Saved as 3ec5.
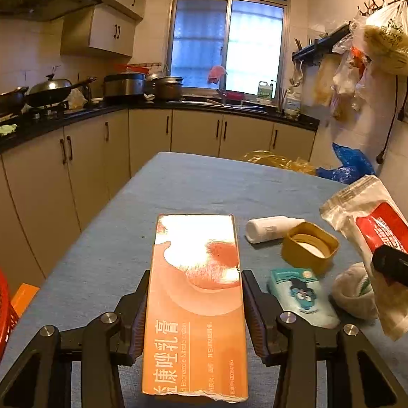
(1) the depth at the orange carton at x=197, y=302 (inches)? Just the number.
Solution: 3.7
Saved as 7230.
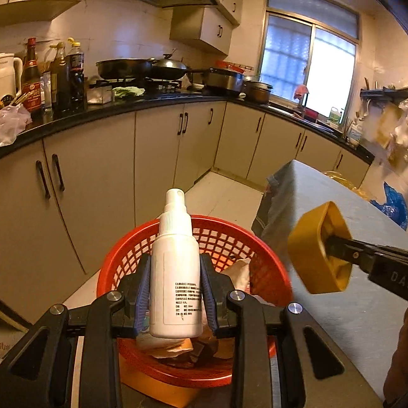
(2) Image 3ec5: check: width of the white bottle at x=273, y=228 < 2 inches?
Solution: yes
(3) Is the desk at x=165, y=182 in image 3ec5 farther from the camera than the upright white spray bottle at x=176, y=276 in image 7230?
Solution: yes
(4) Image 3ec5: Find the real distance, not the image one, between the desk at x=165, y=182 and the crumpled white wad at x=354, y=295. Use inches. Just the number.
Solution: 13.6
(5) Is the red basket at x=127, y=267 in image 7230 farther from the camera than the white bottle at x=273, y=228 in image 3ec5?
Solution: no
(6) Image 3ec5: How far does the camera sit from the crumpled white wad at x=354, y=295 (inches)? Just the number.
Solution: 6.5
